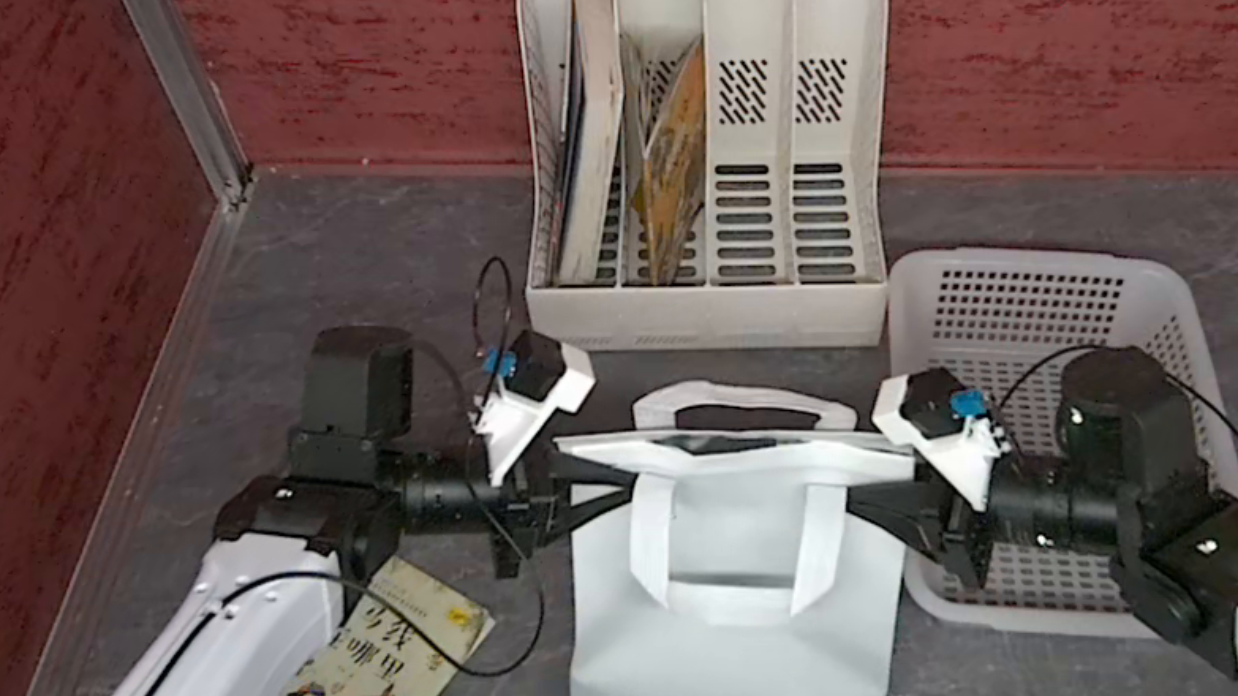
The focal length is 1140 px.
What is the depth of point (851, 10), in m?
1.08
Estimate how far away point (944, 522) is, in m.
0.69
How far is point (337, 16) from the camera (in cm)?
111.8
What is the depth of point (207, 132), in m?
1.20
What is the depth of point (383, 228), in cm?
119.0
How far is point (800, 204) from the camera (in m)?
1.20
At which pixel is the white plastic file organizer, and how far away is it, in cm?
(691, 117), 104.1 cm
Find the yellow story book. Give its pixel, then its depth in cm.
(666, 98), 96.7 cm
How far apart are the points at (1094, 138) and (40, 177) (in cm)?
100.9
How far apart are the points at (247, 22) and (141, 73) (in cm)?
11.0
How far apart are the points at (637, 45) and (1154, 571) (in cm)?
61.7
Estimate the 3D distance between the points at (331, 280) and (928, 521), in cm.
69.3
